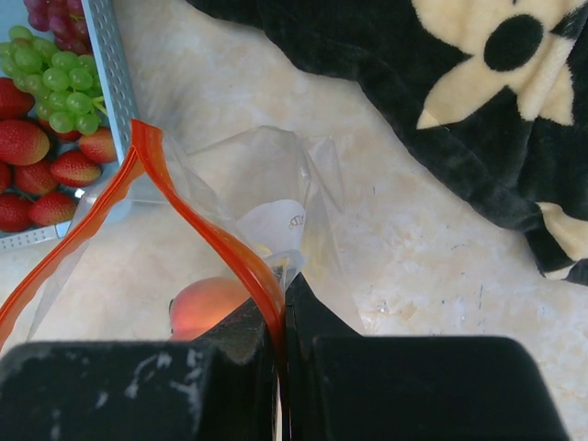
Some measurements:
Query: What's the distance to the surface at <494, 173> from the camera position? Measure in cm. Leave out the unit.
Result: 29.6
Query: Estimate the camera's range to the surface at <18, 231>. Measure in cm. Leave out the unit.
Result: 33.9
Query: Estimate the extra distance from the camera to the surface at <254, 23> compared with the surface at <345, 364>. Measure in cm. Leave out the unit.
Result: 29.7
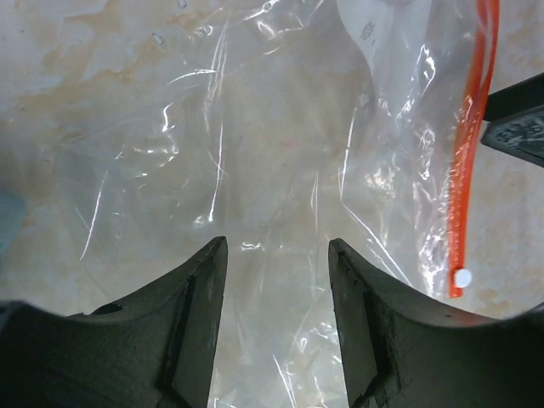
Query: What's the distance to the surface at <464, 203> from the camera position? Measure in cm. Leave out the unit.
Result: 27.9
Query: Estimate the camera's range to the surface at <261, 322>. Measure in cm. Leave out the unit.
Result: 21.9
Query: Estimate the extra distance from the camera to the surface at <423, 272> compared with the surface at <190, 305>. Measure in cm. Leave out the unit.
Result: 18.1
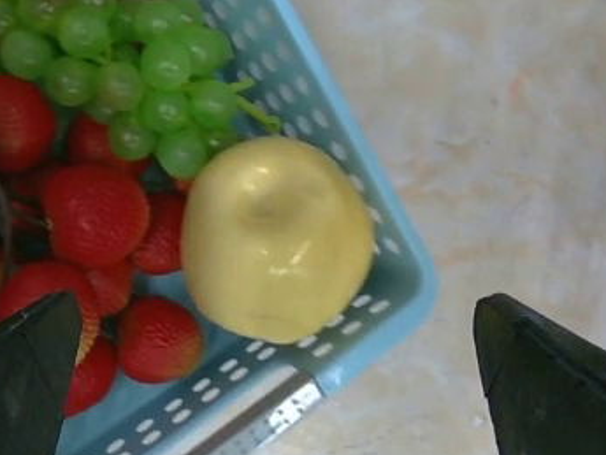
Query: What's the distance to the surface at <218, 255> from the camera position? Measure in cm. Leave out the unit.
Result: 23.6
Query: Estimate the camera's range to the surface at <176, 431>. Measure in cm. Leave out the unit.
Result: 27.1
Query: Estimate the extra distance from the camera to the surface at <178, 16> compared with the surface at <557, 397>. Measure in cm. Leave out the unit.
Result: 15.0
